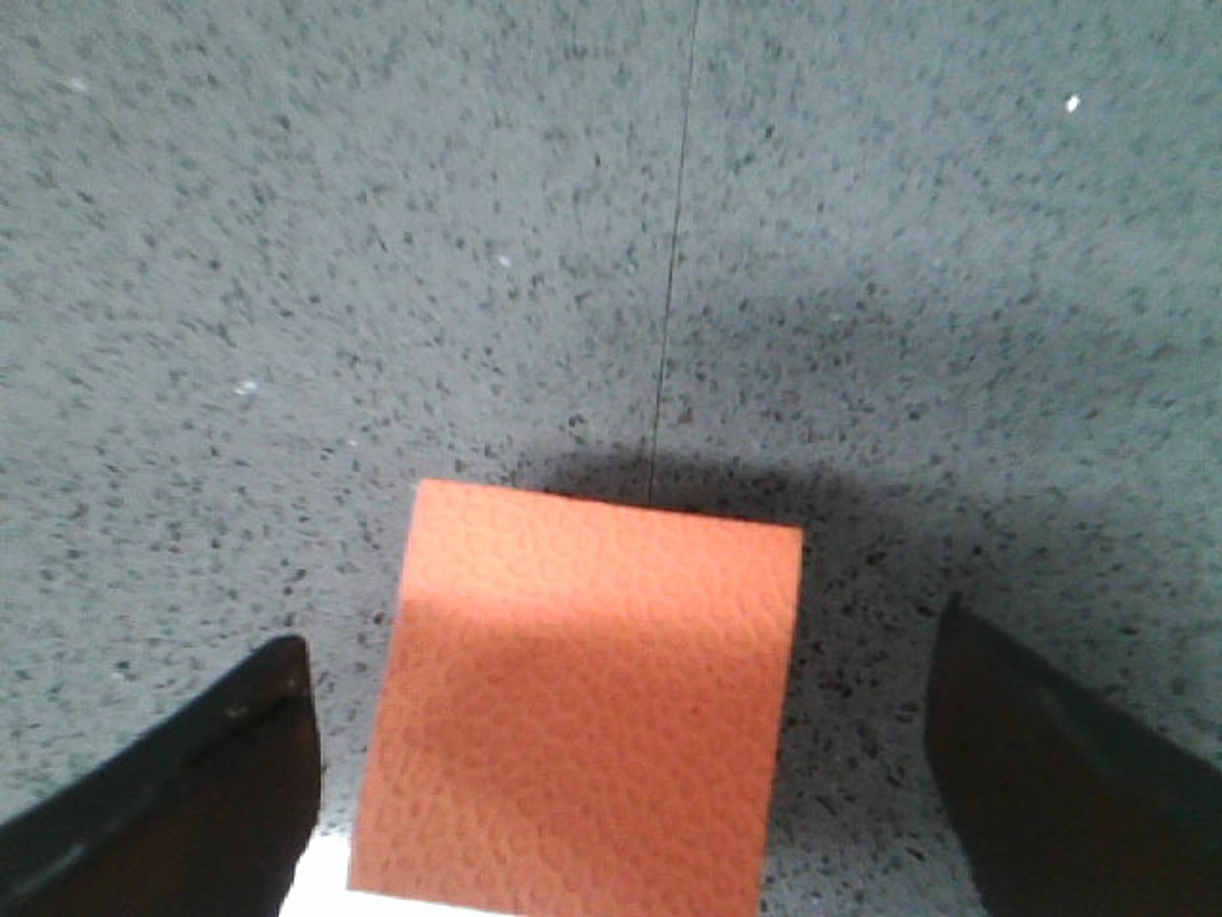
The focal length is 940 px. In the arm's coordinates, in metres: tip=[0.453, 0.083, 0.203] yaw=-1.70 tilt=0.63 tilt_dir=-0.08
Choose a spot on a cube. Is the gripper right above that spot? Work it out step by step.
Cube: pixel (583, 698)
Spot straight below the gripper: (634, 695)
Error right in the picture ~ -0.008 m
Error up in the picture ~ 0.000 m
Picture right, in the arm's axes = (cos(yaw), sin(yaw)) = (cos(-1.70), sin(-1.70)) = (-0.129, -0.992)
Picture up, in the arm's axes = (-sin(yaw), cos(yaw)) = (0.992, -0.129)
Move = error right * picture right + error up * picture up = -0.008 * (-0.129, -0.992) + 0.000 * (0.992, -0.129) = (0.001, 0.008) m
Target = tip + move = (0.453, 0.083) + (0.001, 0.008) = (0.454, 0.091) m
Length of the move = sqrt(0.001**2 + 0.008**2) = 0.008 m
Lined up (within 0.02 m)? 0.008 < 0.02, so yes
